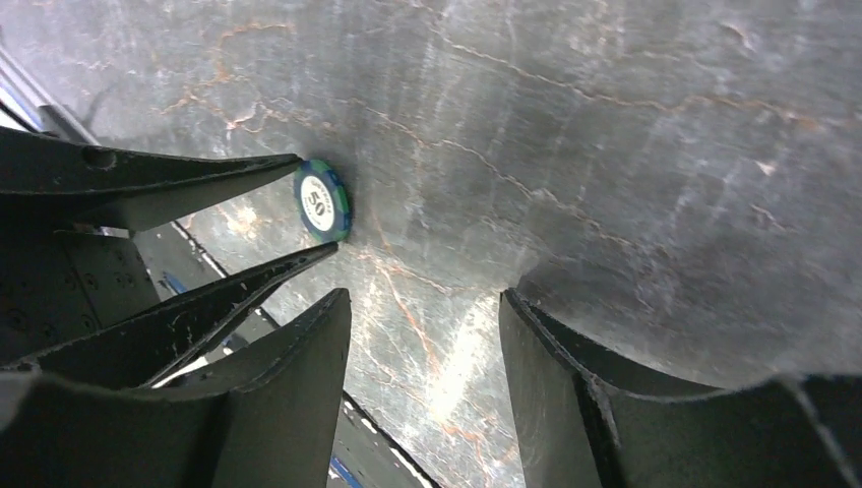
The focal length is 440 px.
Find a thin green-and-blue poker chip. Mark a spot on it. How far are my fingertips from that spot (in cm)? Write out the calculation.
Where the fingertips would meet: pixel (424, 295), depth ≈ 15.0 cm
Thin green-and-blue poker chip: pixel (318, 187), depth ≈ 19.4 cm
Forward = object depth - fingertip depth = 19.4 - 15.0 = 4.4 cm
Right of the fingertips ≈ -4.7 cm
Down from the fingertips ≈ -4.2 cm
Total distance = √(forward² + right² + down²) = √(4.4² + (-4.7)² + (-4.2)²) = 7.7 cm
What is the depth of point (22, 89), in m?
0.511
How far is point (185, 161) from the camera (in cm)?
15.7
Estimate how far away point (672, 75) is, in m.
0.103
